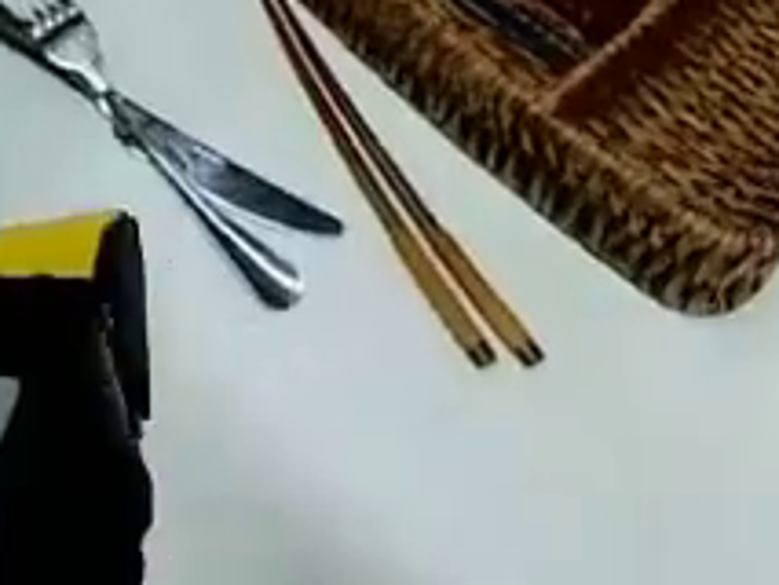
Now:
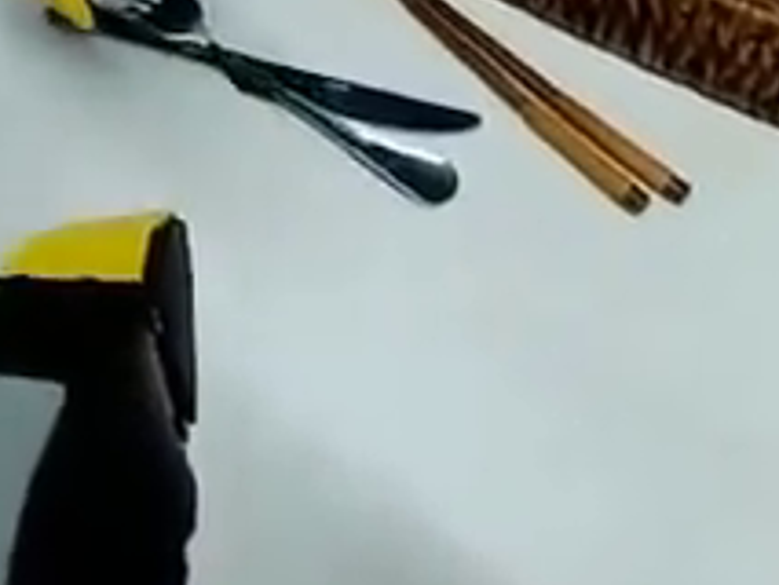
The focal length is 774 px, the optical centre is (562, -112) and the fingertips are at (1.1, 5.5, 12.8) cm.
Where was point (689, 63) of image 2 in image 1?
[577, 217]
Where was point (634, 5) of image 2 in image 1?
[528, 146]
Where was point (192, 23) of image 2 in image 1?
[86, 55]
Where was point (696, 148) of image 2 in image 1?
[561, 314]
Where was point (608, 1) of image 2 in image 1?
[504, 134]
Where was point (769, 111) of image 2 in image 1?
[654, 287]
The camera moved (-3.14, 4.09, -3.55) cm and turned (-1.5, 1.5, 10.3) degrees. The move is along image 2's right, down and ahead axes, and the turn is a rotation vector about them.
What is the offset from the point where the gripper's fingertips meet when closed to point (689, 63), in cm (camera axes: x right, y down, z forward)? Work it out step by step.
Match in image 1: (577, 217)
Lens distortion: too large to triangulate
Depth by eye ≈ 30.2 cm
Right of the camera ≈ 5.1 cm
Down from the camera ≈ 7.1 cm
From the fingertips = (right, down, depth) - fingertips = (5.1, 7.1, 30.2) - (1.1, 5.5, 12.8) = (4.0, 1.6, 17.4) cm
Between the fingers? no
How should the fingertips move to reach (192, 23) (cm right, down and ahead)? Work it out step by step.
Match in image 1: (86, 55)
Lens distortion: too large to triangulate
Depth by eye ≈ 32.0 cm
Right of the camera ≈ -16.9 cm
Down from the camera ≈ 6.2 cm
From the fingertips = (right, down, depth) - fingertips = (-16.9, 6.2, 32.0) - (1.1, 5.5, 12.8) = (-18.0, 0.7, 19.2) cm
Between the fingers? no
